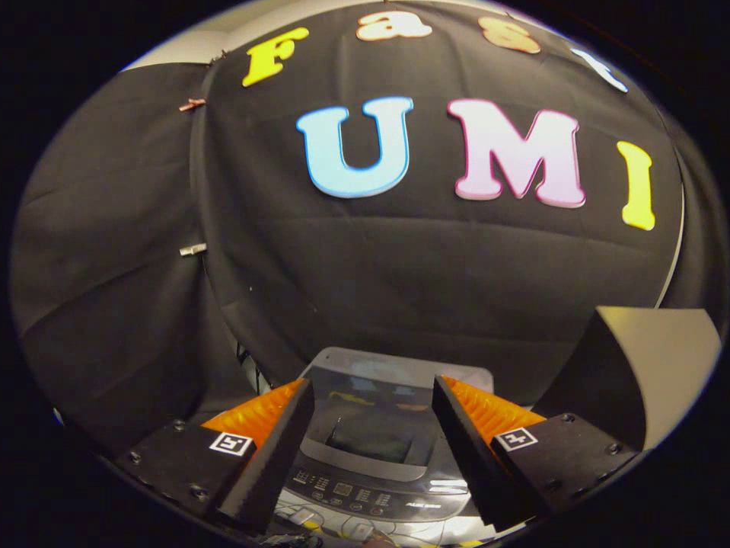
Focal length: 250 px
What is the distance between the camera and the spot at pixel <236, 171>?
A) 113.2 centimeters B) 68.1 centimeters
B
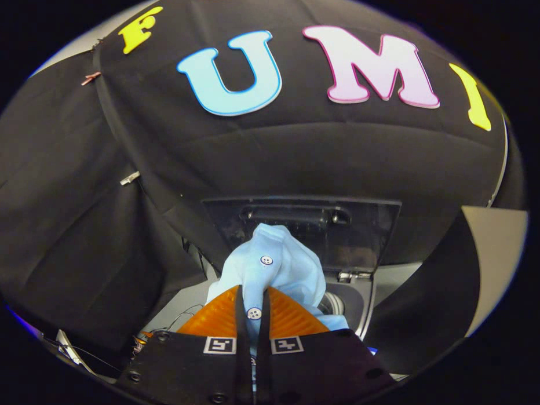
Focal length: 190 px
What is the distance between the camera and the light blue shirt @ <278, 267>?
A) 56.9 centimeters B) 6.7 centimeters C) 27.9 centimeters D) 13.7 centimeters
D
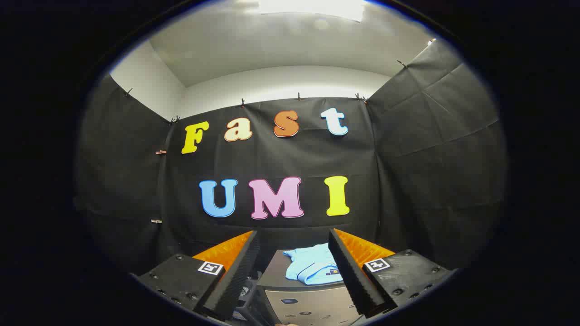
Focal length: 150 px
What is the distance between the camera and the clothes @ <315, 267>?
A) 33.2 centimeters B) 65.7 centimeters C) 130.2 centimeters
A
